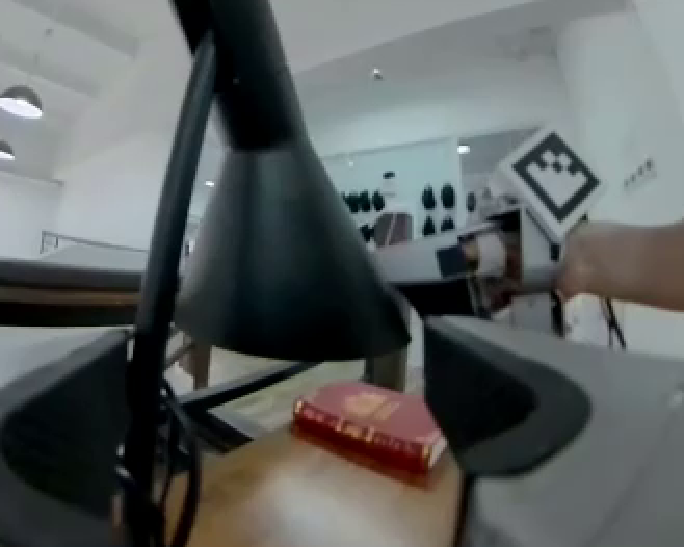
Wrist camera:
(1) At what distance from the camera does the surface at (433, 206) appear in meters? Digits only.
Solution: 4.08
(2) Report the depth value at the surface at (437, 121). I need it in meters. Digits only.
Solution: 3.74
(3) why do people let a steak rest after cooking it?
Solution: so it keeps its juices
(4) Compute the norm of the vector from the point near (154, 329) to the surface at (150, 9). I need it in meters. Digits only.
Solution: 4.85
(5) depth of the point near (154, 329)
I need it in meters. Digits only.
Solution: 0.10
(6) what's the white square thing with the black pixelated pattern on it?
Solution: a fiducial marker tag
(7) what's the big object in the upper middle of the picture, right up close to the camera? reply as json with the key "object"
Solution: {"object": "black lamp"}
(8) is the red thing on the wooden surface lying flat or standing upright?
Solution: It's lying flat on the wooden surface.
